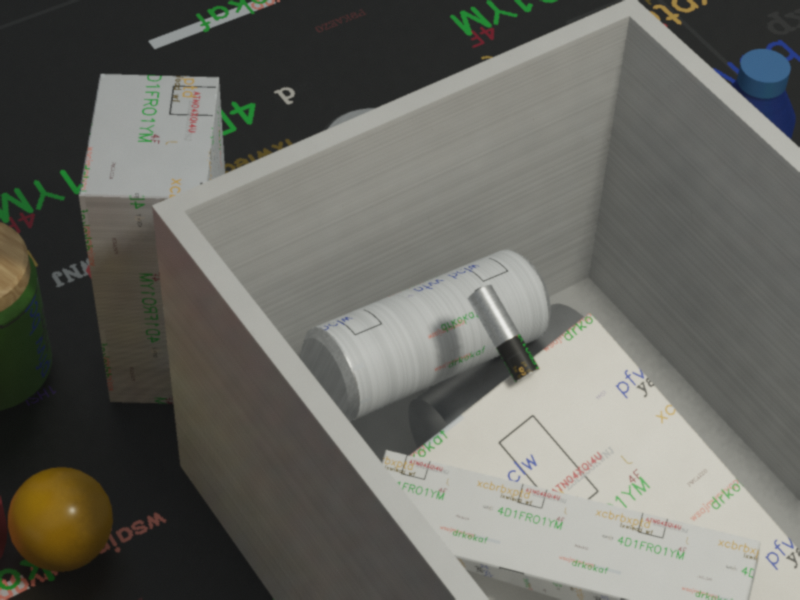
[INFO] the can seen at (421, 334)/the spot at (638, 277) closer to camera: the can seen at (421, 334)
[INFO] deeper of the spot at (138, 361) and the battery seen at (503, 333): the spot at (138, 361)
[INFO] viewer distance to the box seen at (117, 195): 98 centimetres
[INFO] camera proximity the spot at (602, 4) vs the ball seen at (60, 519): the ball seen at (60, 519)
